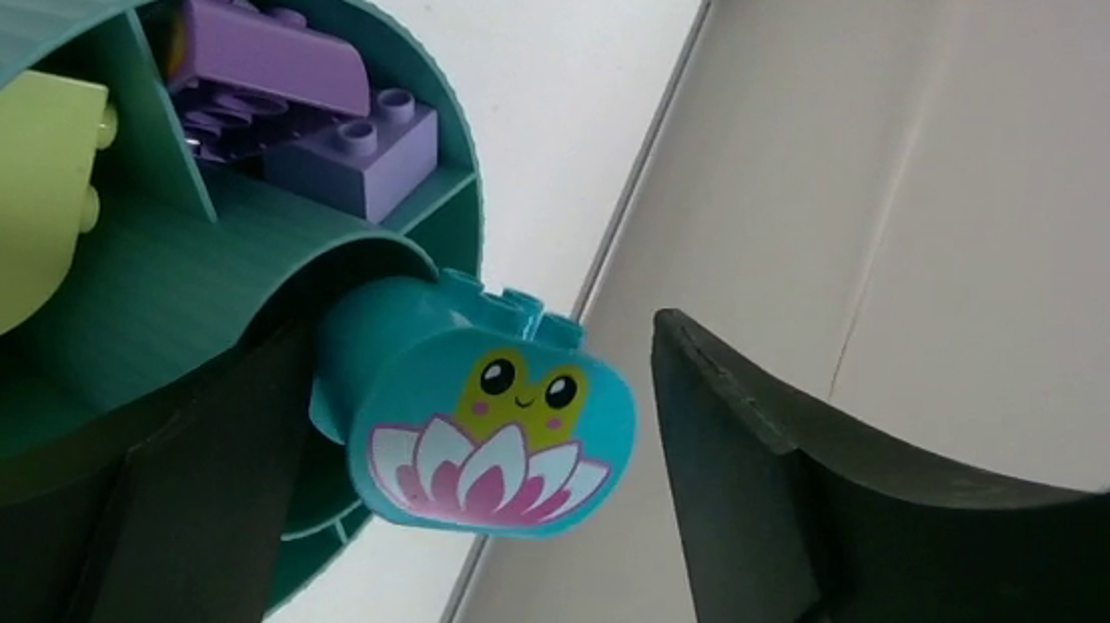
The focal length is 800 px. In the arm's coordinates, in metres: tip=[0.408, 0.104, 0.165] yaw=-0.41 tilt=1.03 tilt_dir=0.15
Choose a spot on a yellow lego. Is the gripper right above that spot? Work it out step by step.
Yellow lego: pixel (5, 205)
Spot straight below the gripper: (481, 328)
Error right in the picture ~ -0.054 m
Error up in the picture ~ 0.031 m
Picture right, in the arm's axes = (cos(yaw), sin(yaw)) = (cos(-0.41), sin(-0.41)) = (0.917, -0.399)
Picture up, in the arm's axes = (-sin(yaw), cos(yaw)) = (0.399, 0.917)
Move = error right * picture right + error up * picture up = -0.054 * (0.917, -0.399) + 0.031 * (0.399, 0.917) = (-0.037, 0.050) m
New position = tip + move = (0.408, 0.104) + (-0.037, 0.050) = (0.371, 0.154) m
Length of the move = sqrt((-0.037)**2 + 0.050**2) = 0.062 m
Lined up (within 0.02 m)? 0.062 >= 0.02, so no
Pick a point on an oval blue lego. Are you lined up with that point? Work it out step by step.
Oval blue lego: pixel (471, 411)
Spot straight below the gripper: (481, 328)
Error right in the picture ~ -0.019 m
Error up in the picture ~ -0.002 m
Picture right, in the arm's axes = (cos(yaw), sin(yaw)) = (cos(-0.41), sin(-0.41)) = (0.917, -0.399)
Picture up, in the arm's axes = (-sin(yaw), cos(yaw)) = (0.399, 0.917)
Move = error right * picture right + error up * picture up = -0.019 * (0.917, -0.399) + (-0.002) * (0.399, 0.917) = (-0.018, 0.006) m
New position = tip + move = (0.408, 0.104) + (-0.018, 0.006) = (0.390, 0.110) m
Length of the move = sqrt((-0.018)**2 + 0.006**2) = 0.019 m
Lined up (within 0.02 m)? 0.019 < 0.02, so yes
